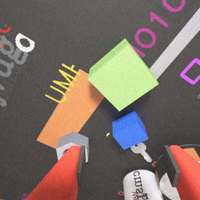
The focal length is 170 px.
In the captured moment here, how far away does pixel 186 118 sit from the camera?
0.212 m

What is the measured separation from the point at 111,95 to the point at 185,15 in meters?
0.099

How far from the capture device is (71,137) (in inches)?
8.61

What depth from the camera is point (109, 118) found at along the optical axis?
8.50 inches

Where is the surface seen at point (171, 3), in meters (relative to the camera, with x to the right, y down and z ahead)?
(0.063, -0.085, 0.151)

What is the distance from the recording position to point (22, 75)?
19.1cm

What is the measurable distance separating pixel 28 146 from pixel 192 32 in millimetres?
241

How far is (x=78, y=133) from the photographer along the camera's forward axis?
0.752 ft

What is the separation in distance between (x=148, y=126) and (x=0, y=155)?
0.214 m

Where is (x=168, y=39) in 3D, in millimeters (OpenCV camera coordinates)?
(66, -58, 166)

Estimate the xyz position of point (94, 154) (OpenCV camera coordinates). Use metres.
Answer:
(-0.007, 0.078, 0.249)

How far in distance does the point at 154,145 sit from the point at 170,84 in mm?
92

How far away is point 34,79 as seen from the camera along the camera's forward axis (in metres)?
0.193

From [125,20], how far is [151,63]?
0.050m

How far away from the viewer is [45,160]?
25.8 centimetres

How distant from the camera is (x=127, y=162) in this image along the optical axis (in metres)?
0.255

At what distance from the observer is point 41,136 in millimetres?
235
